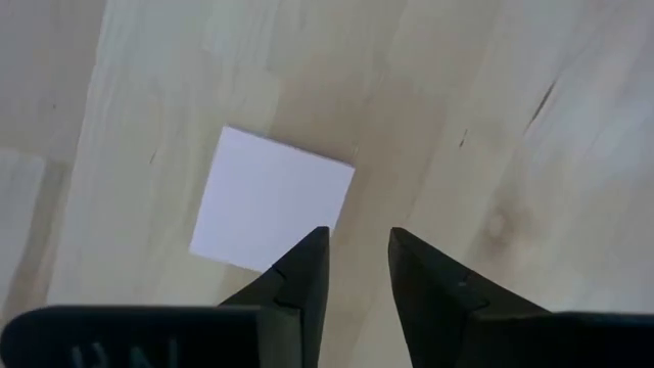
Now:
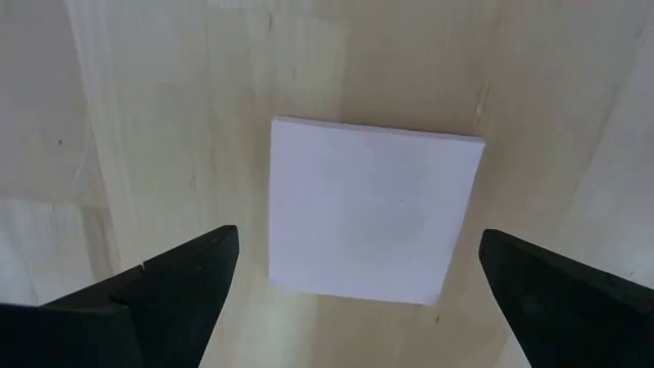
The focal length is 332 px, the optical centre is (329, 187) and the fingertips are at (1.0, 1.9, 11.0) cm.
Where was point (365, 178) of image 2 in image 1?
[278, 180]
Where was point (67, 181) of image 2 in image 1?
[46, 138]
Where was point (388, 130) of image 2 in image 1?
[298, 149]
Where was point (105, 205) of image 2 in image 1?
[71, 164]
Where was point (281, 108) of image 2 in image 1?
[231, 121]
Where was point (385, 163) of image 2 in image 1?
[293, 171]
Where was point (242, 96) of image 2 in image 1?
[207, 108]
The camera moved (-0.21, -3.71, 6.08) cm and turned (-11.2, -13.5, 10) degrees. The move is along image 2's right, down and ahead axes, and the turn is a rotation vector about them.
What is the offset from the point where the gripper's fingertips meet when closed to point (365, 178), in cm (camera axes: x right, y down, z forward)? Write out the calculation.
Same point in image 1: (278, 180)
Lens distortion: small
With the camera's turn undone = (278, 180) rotated by (11.2, 13.5, -10) degrees = (350, 117)
Disparity in y = 117 − 178 = -61 px
Pixels from centre = 117 − 187 = -70 px
Depth = (focal length × move down − pixels from centre × move ahead) / disparity = (332 × (-3.71) − (-70) × 6.08) / (-61) = (-1231.72 − (-425.6)) / (-61) = -806.12 / (-61) = 13.2 cm
Right of the camera = (x − centre x) × depth / focal length = (365 − 329) × 13.2 / 332 = 1.4 cm
Down from the camera = (y − centre y) × depth / focal length = (178 − 187) × 13.2 / 332 = -0.4 cm
Offset = (right, down, depth) − fingertips = (1.4, -0.4, 13.2) − (1.0, 1.9, 11.0) = (0.4, -2.3, 2.2) cm
Between the fingers? no
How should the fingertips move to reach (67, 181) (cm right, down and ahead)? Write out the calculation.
Same point in image 1: (46, 138)
Lens distortion: small
With the camera's turn undone = (46, 138) rotated by (11.2, 13.5, -10) degrees = (145, 121)
Disparity in x = 145 − 67 = 78 px
Pixels from centre = 145 − 329 = -184 px
Depth = (focal length × move right − pixels from centre × move ahead) / disparity = (332 × (-0.21) − (-184) × 6.08) / 78 = (-69.72 − (-1118.72)) / 78 = 1049 / 78 = 13.4 cm
Right of the camera ≈ -10.7 cm
Down from the camera ≈ -0.2 cm
Offset = (right, down, depth) − fingertips = (-10.7, -0.2, 13.4) − (1.0, 1.9, 11.0) = (-11.7, -2.1, 2.4) cm
Between the fingers? no
